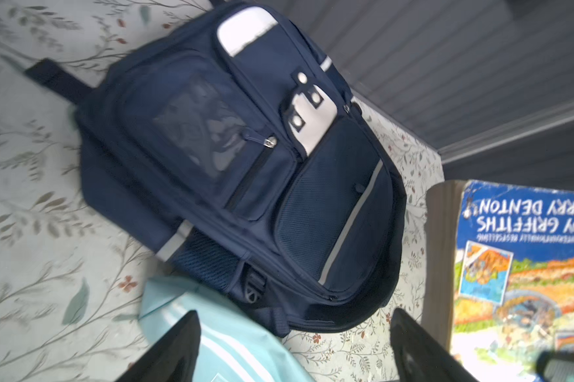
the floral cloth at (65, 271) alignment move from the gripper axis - 19.7 centimeters left, 5.3 centimeters down
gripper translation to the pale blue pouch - 4.6 centimeters left, 14.0 centimeters down, 6.2 centimeters forward
